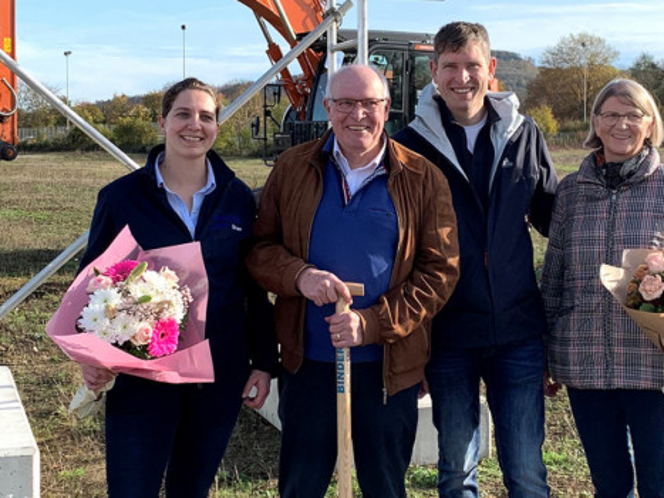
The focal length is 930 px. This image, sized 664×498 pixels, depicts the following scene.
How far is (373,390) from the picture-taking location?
127 inches

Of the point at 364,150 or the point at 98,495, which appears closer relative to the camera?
the point at 364,150

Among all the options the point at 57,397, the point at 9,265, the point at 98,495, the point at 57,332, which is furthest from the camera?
the point at 9,265

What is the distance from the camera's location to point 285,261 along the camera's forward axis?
3130 mm

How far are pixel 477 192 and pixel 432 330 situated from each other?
1.75 feet

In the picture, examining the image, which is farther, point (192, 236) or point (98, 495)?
point (98, 495)

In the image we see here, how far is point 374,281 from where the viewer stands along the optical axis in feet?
10.3

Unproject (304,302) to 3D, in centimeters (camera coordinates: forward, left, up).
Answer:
(322, 9, -18)

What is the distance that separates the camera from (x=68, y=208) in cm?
1875

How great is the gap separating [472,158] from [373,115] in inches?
18.7

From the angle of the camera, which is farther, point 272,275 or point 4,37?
point 4,37

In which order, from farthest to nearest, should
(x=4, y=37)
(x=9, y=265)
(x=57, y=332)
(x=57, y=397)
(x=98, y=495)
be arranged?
1. (x=9, y=265)
2. (x=4, y=37)
3. (x=57, y=397)
4. (x=98, y=495)
5. (x=57, y=332)

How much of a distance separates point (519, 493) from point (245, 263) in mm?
1326

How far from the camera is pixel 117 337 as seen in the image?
9.69 feet

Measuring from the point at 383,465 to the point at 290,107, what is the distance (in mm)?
12082

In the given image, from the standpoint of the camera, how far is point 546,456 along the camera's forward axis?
16.8ft

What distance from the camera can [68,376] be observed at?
686 centimetres

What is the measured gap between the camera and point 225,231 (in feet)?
10.6

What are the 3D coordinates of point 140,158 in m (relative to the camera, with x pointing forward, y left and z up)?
(39.63, 8.03, 3.79)

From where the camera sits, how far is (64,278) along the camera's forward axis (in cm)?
1055

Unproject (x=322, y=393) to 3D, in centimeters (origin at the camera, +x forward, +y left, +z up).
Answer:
(323, 3, -50)

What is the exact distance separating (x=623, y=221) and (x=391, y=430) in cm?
111

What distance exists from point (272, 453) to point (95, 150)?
1683 inches
